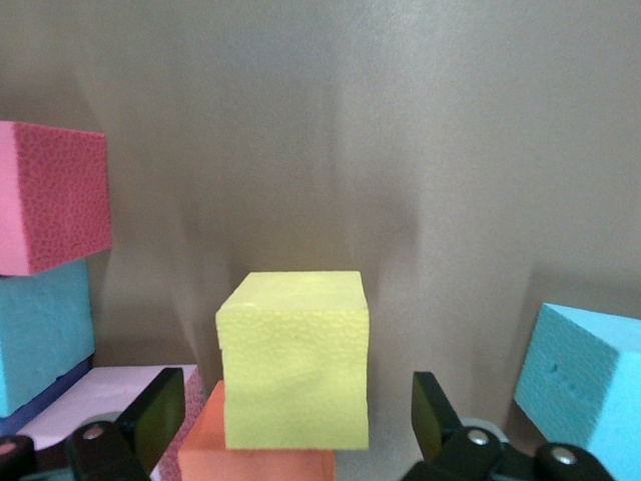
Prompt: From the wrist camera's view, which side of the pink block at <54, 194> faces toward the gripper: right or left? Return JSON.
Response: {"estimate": "right"}

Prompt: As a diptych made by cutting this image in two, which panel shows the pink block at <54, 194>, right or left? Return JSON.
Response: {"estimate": "left"}

